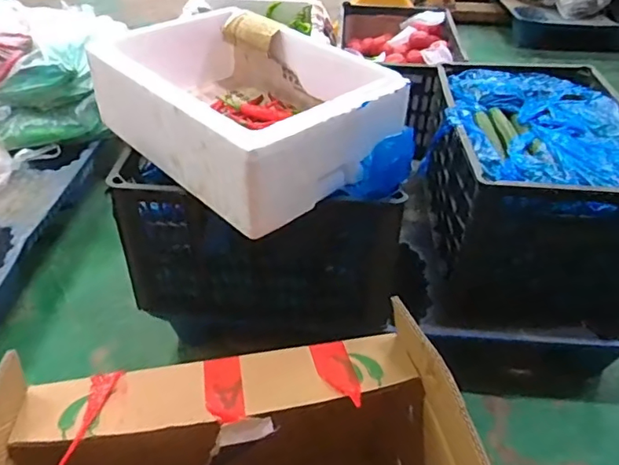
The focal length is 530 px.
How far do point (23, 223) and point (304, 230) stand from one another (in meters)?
0.70

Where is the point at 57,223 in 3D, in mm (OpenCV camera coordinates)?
(-609, -23, 1285)

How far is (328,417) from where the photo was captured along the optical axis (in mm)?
910

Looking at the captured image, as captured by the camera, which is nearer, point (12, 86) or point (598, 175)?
point (598, 175)

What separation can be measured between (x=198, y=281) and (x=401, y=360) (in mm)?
414

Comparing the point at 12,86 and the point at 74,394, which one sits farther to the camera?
the point at 12,86

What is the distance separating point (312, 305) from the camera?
1.00 metres

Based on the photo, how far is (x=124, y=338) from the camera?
43.07 inches

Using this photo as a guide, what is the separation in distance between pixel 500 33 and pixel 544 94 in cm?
165.0

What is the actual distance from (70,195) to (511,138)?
104.8cm

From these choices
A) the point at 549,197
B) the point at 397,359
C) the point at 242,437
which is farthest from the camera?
the point at 549,197

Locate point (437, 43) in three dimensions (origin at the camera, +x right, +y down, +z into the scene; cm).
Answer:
(34.7, -51.4, 142.4)

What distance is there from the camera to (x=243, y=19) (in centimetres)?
95.3

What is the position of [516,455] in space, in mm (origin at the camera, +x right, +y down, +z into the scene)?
(368, 393, 985)

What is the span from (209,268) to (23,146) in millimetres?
708

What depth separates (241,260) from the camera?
36.08 inches

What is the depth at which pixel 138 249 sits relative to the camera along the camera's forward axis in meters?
0.90

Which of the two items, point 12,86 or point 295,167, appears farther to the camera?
point 12,86

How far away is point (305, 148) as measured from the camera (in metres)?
0.70

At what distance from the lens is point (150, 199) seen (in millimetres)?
838

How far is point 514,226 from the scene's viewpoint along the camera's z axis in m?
0.91

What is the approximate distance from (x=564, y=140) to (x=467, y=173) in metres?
0.20

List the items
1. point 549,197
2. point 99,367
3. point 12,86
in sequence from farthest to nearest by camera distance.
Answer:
point 12,86 > point 99,367 > point 549,197
